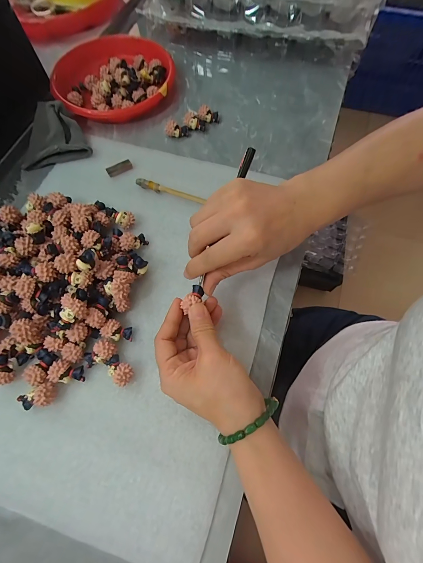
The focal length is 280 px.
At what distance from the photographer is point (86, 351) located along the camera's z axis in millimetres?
278

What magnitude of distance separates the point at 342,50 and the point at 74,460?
0.627m

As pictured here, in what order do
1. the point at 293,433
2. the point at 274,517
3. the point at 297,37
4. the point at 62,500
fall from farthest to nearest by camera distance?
1. the point at 297,37
2. the point at 293,433
3. the point at 62,500
4. the point at 274,517

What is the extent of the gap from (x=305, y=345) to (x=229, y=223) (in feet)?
0.965

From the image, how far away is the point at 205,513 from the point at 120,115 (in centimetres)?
46.9

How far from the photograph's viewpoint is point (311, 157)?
1.259 feet

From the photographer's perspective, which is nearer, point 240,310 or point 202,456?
point 202,456

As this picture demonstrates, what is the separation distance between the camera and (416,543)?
0.506 feet

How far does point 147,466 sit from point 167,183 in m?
0.310

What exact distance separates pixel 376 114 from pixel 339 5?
1531 mm

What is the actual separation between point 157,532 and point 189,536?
0.026m

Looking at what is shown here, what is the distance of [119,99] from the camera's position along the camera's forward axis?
0.403 meters

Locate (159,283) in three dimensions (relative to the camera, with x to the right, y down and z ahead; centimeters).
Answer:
(-5.7, 0.2, 31.0)

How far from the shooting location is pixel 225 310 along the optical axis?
0.968 ft

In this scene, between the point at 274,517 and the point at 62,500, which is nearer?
the point at 274,517

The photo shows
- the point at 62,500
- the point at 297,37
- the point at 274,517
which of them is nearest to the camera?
the point at 274,517

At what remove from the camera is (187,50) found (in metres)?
0.473

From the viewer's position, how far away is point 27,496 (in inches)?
9.31

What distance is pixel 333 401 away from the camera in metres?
0.286

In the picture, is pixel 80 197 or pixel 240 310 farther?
pixel 80 197

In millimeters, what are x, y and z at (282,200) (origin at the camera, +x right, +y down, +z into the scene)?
(59, -66, 233)

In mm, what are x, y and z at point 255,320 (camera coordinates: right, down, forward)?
(45, 40, 294)

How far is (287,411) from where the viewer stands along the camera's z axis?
0.366 meters
